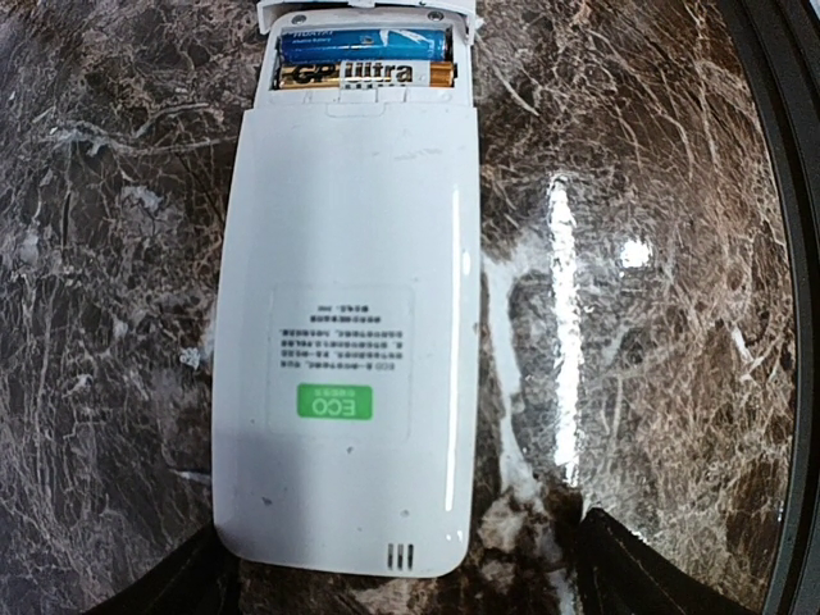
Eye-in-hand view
Q1. Work out how long the small green sticker is. Use a full sentence.
A1. Physically, the small green sticker is about 0.6 in in length.

Q2. Looking at this photo, what's the depth of the blue battery? Use a full sentence.
A2. The camera's distance to the blue battery comes out to 3.8 in.

Q3. Depth estimate for the small green sticker, please. Use a full sentence.
A3. As far as I can tell, the small green sticker is 3.3 in from the camera.

